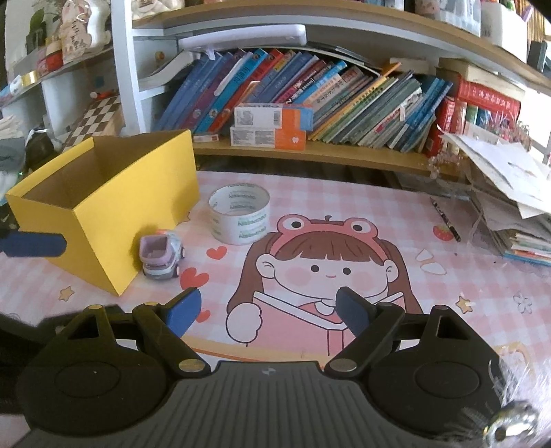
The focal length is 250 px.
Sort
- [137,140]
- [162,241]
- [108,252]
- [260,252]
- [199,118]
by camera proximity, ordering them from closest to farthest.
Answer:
[108,252] < [162,241] < [260,252] < [137,140] < [199,118]

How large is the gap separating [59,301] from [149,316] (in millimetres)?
272

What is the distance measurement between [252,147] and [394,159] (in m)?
0.283

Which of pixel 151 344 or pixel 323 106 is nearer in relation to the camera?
pixel 151 344

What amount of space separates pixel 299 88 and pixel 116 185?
1.241 feet

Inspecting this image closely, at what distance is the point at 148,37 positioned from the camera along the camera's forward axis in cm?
40.2

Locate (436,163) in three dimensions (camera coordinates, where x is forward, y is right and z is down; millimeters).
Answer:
(417, 338, -129)

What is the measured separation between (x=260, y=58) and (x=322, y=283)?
421 millimetres

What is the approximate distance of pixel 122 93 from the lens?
1.338ft

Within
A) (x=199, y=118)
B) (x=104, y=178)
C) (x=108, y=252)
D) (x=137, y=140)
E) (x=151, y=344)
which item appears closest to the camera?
(x=151, y=344)

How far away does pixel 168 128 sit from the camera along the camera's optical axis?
53.7 centimetres

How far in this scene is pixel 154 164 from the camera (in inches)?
10.93

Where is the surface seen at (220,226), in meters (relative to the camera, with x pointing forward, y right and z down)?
(0.309, -0.056, -0.003)

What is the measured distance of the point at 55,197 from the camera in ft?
1.080

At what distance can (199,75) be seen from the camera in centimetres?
45.8

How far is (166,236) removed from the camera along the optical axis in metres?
0.263

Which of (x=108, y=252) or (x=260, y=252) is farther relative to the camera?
(x=260, y=252)

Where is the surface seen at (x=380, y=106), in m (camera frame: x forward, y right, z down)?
(0.430, 0.225, -0.242)

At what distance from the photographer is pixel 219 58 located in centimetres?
43.1

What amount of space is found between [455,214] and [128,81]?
66.0cm

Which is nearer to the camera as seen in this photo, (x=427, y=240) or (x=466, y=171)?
(x=427, y=240)

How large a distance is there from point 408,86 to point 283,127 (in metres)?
0.270

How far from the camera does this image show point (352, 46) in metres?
0.482
